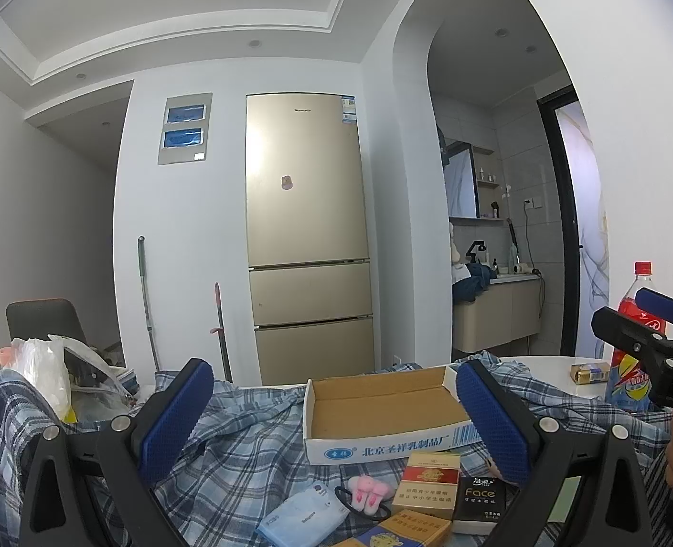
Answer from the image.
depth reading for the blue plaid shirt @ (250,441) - 1 foot
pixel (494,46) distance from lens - 4 feet
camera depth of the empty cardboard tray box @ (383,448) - 1 foot
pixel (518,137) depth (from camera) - 6 feet
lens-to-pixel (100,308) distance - 9 feet
